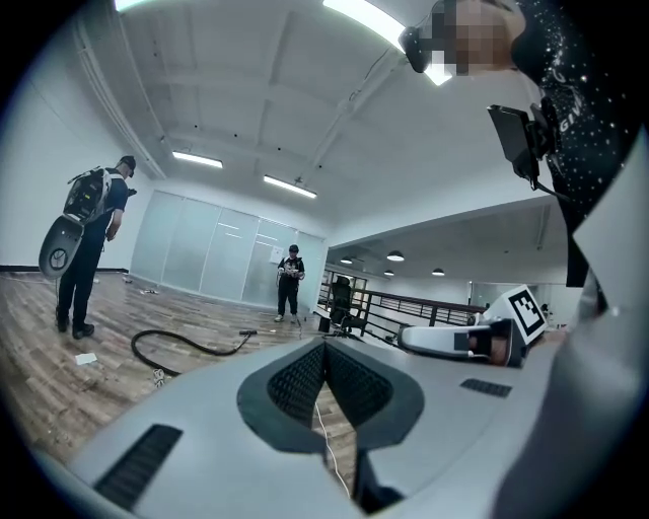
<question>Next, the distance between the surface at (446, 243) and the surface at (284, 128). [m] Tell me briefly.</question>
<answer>The distance is about 6.24m.</answer>
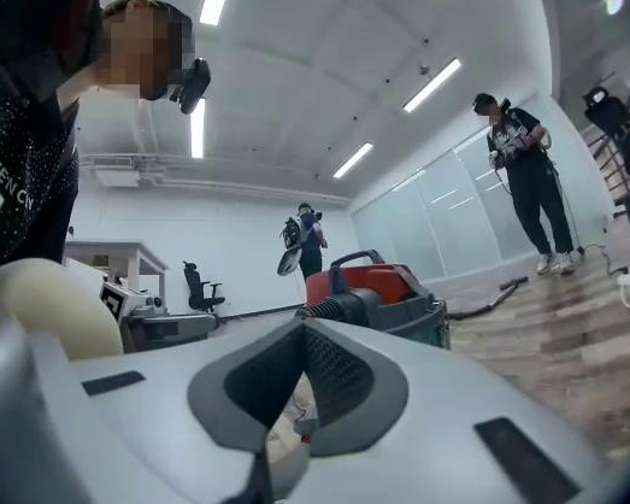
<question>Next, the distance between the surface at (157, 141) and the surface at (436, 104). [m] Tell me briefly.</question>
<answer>The distance is about 6.23m.</answer>
